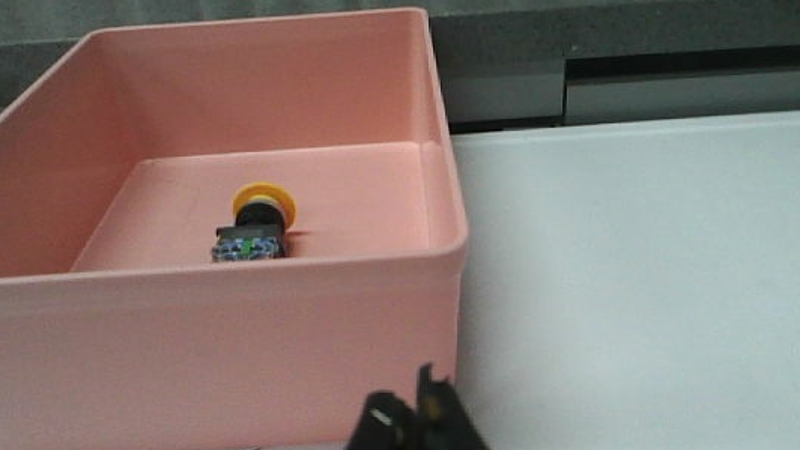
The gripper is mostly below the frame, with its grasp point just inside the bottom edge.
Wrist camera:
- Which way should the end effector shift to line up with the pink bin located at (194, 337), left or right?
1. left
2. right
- 1
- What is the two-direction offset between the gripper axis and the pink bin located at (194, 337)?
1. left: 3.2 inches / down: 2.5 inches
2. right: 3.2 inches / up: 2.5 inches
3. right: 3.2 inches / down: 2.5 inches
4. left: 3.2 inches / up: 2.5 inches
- 1
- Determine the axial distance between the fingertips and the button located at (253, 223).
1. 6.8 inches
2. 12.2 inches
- 2
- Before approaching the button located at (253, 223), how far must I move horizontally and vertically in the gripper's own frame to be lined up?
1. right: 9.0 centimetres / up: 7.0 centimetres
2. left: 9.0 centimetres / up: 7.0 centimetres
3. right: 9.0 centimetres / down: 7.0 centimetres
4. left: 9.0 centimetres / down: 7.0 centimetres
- 4
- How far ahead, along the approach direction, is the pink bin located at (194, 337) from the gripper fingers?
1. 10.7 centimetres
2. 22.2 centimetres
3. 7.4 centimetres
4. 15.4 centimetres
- 4
